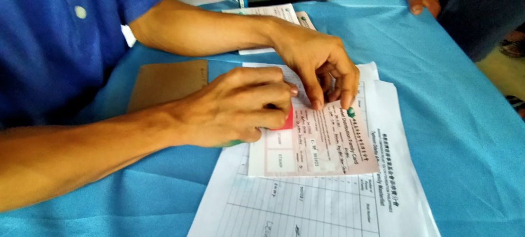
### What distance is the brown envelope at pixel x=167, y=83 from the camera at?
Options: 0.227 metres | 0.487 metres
0.487 metres

